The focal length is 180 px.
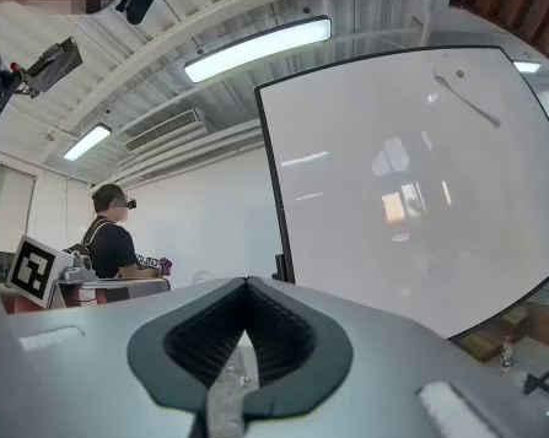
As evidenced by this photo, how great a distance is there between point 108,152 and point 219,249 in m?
2.420

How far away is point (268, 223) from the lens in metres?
2.394

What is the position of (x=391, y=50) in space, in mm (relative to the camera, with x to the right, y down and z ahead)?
(454, -576, 456)

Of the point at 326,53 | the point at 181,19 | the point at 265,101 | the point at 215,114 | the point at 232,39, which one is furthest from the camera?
the point at 215,114

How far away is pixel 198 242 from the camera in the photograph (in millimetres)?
2559

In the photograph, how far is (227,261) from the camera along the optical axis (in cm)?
246.5

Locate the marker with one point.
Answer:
(488,115)

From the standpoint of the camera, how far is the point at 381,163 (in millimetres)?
457

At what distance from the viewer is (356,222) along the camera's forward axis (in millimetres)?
462

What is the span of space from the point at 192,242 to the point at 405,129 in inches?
107.20

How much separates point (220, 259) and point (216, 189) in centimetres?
99.7

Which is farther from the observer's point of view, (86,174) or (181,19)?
(86,174)

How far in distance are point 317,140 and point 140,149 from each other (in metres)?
2.562

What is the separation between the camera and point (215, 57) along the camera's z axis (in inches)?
39.12

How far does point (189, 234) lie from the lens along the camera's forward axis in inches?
101.97

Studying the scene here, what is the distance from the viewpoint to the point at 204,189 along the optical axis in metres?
2.598

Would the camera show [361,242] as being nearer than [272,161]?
Yes

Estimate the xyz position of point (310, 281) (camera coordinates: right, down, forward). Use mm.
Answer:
(91, 159, 472)
